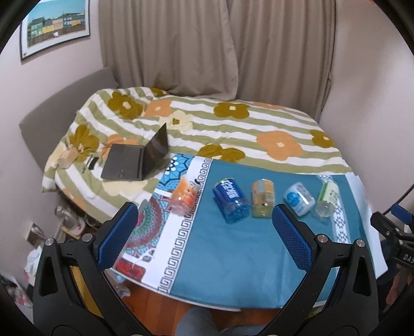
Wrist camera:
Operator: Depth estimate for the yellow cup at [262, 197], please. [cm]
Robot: The yellow cup at [262, 197] sits about 34.6 cm away.
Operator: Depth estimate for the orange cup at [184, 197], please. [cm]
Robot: The orange cup at [184, 197] sits about 34.9 cm away.
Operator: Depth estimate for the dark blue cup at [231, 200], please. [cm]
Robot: The dark blue cup at [231, 200] sits about 34.1 cm away.
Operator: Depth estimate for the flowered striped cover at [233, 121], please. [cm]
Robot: The flowered striped cover at [233, 121] sits about 104.9 cm away.
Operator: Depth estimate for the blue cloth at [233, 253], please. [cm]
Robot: The blue cloth at [233, 253] sits about 30.1 cm away.
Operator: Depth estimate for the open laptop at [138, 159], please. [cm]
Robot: The open laptop at [138, 159] sits about 81.2 cm away.
